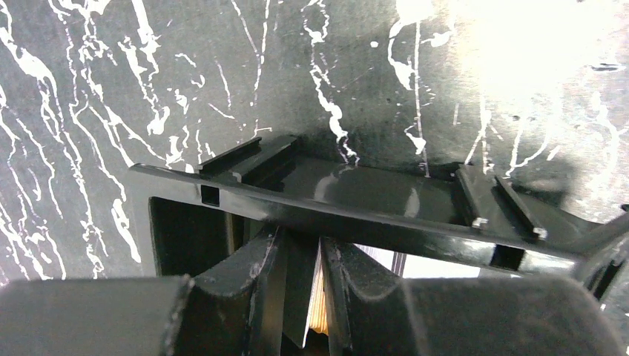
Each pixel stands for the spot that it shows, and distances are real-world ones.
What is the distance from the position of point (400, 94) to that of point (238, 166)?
8.3 centimetres

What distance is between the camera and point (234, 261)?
88 millimetres

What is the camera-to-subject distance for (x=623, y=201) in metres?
0.138

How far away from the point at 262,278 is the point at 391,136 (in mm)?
109

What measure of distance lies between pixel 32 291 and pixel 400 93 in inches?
5.85

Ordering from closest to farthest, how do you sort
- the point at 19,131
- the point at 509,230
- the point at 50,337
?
1. the point at 50,337
2. the point at 509,230
3. the point at 19,131

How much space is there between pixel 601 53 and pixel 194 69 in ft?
0.616

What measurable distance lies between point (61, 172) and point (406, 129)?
0.252 meters

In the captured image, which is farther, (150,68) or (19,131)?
(19,131)

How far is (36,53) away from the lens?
21.1 centimetres

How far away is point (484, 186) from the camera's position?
13.0 cm

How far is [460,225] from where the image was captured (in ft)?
0.345

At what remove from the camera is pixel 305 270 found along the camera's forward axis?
0.409ft

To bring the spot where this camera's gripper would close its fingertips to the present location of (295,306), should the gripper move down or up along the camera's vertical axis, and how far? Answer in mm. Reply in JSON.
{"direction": "down", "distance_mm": 34}

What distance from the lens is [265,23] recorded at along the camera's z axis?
0.160m

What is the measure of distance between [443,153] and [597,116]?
0.200 ft

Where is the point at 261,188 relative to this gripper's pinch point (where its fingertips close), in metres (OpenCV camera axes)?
(-0.015, -0.015, -0.028)

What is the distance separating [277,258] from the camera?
96 millimetres

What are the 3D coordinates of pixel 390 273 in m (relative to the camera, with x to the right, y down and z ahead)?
(0.021, 0.023, 0.081)

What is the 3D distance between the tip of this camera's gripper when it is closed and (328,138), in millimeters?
47

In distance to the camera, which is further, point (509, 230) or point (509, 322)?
point (509, 230)

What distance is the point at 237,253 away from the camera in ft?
0.312

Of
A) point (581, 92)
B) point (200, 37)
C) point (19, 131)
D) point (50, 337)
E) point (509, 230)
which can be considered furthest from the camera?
point (19, 131)

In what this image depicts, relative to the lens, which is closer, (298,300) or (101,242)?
(298,300)

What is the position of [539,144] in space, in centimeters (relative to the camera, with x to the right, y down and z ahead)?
(10.2, -1.6, 14.1)

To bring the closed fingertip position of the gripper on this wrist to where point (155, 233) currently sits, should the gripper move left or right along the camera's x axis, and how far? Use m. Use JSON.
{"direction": "left", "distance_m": 0.058}

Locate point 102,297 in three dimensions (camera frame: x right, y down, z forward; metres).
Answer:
(-0.021, 0.012, 0.032)
